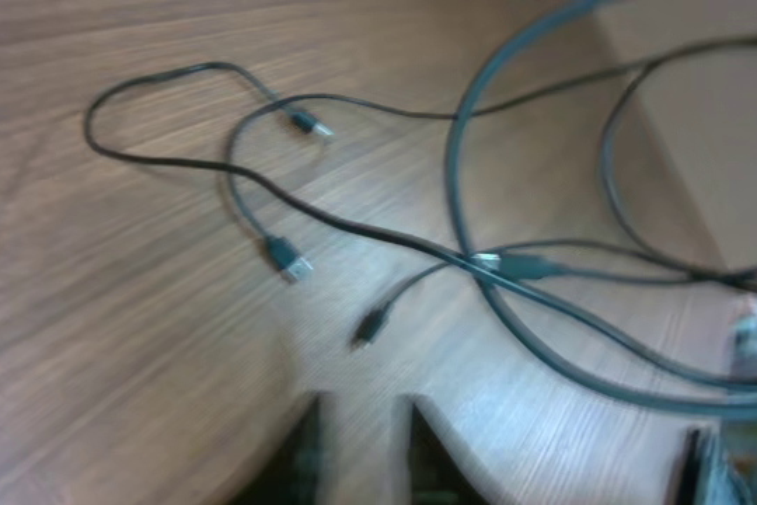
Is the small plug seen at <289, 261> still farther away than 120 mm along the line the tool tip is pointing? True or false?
true

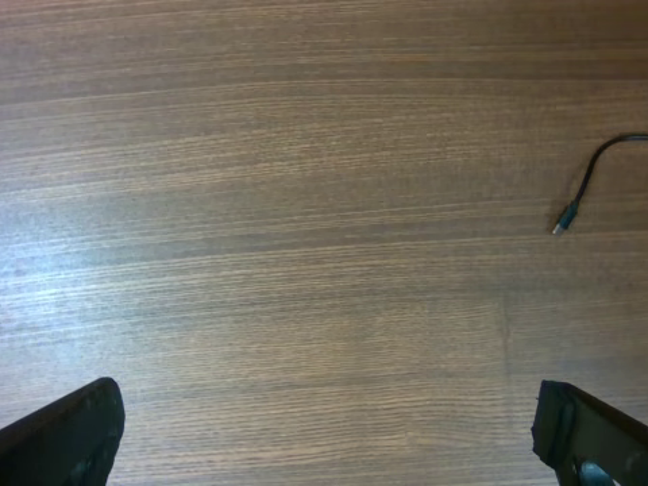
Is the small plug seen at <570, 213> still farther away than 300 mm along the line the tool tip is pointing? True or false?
false

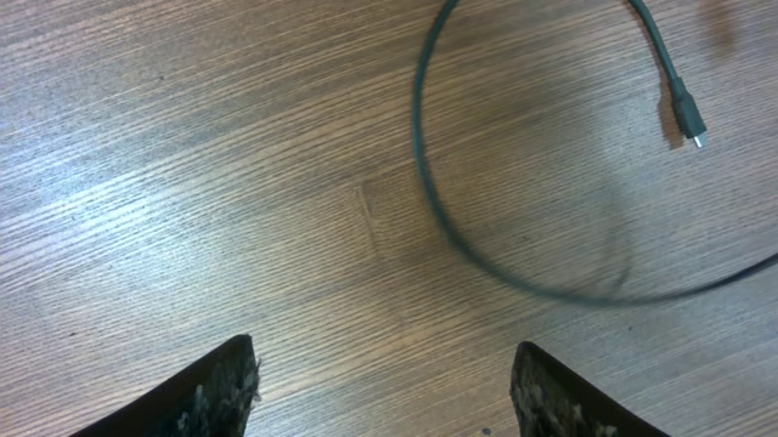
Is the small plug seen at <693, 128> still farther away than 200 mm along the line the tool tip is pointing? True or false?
false

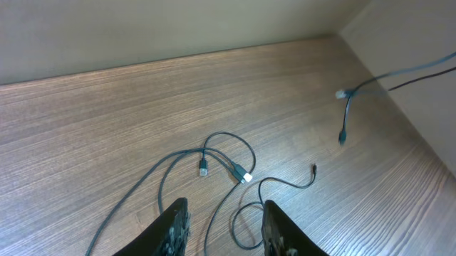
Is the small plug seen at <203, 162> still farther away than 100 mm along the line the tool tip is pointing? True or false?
true

